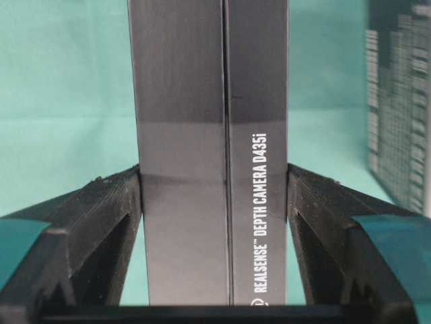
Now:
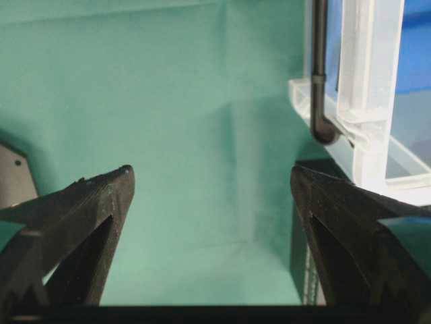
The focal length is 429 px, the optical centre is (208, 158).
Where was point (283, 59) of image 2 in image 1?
out of view
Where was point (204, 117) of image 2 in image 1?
out of view
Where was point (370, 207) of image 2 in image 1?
on the gripper
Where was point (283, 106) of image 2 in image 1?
out of view
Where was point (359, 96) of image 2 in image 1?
out of view
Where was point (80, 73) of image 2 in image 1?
out of view
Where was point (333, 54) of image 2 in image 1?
out of view
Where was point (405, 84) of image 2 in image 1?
out of view
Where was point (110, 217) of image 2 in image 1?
on the gripper
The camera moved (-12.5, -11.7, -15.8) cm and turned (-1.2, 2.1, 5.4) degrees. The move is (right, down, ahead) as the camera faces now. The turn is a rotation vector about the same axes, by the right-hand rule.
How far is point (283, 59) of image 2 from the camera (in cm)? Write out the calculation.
In image 1: out of view, so can't triangulate
Estimated depth ≈ 38.0 cm
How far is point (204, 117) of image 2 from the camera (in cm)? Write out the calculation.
In image 1: out of view, so can't triangulate
Estimated depth ≈ 39.2 cm
